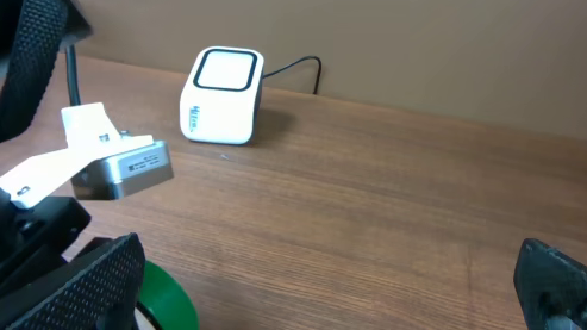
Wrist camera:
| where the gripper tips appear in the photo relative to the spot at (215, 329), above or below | above |
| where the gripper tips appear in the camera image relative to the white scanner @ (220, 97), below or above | below |
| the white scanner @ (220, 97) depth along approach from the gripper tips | 0.359 m |
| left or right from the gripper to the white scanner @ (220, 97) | left |
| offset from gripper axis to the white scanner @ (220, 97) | 0.134 m to the left and 0.103 m down |
